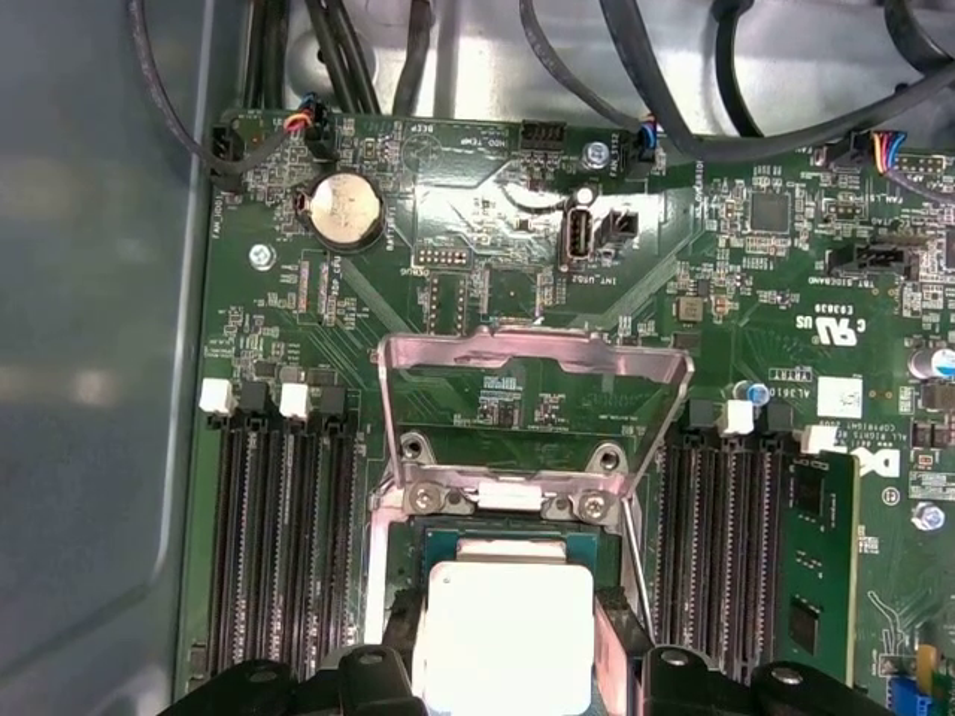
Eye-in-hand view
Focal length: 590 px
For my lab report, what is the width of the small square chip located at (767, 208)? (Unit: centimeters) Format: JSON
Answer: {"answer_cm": 1.1}
